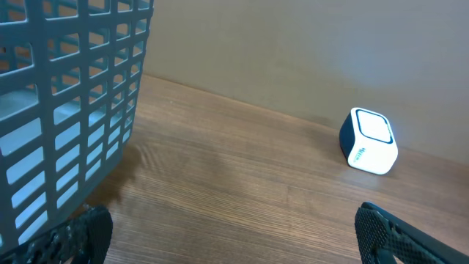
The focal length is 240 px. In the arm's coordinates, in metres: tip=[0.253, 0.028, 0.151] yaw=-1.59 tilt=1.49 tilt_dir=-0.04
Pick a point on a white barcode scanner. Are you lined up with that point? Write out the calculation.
White barcode scanner: pixel (368, 146)
Where the gripper would land if lowered vertically: below the picture
Gap right in the picture ≈ 0.292 m
Gap up in the picture ≈ 0.314 m
Picture right, in the arm's axes = (cos(yaw), sin(yaw)) = (cos(-1.59), sin(-1.59)) = (-0.019, -1.000)
Picture up, in the arm's axes = (-sin(yaw), cos(yaw)) = (1.000, -0.019)
Move = gap right × picture right + gap up × picture up = 0.292 × (-0.019, -1.000) + 0.314 × (1.000, -0.019) = (0.308, -0.298) m
Goal = tip + move = (0.253, 0.028) + (0.308, -0.298) = (0.561, -0.270) m
Distance to move = √(0.308² + (-0.298)²) = 0.429 m
Lined up (within 0.02 m)? 0.429 ≥ 0.02, so no
